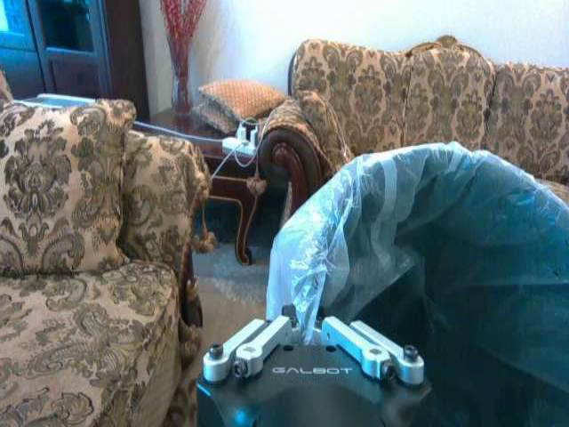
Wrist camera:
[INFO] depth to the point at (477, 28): 1.95 metres
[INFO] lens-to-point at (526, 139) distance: 1.79 metres
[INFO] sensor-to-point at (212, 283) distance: 1.51 metres
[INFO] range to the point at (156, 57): 2.14 metres
